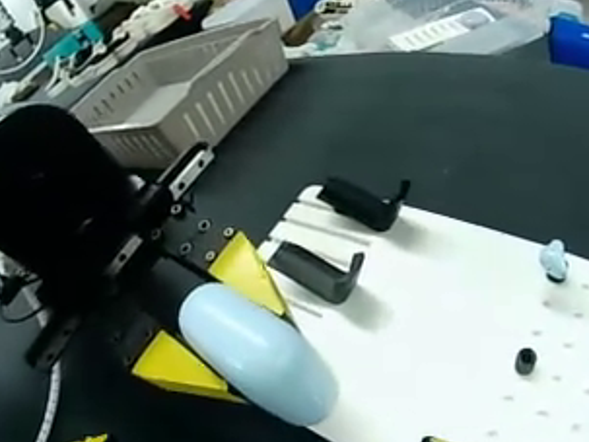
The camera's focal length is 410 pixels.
The point at (230, 160) is at a depth of 43.0 centimeters.
A straight line from the point at (380, 394) to the point at (232, 2) would be 202.4 centimeters long.
The z-distance from the camera to the point at (189, 384) is 12.1 centimeters.
The actual distance between the point at (230, 160) and the point at (527, 400) is close to 35.5 centimeters.
The z-distance from the camera to the point at (380, 394) is 19.7 centimeters.
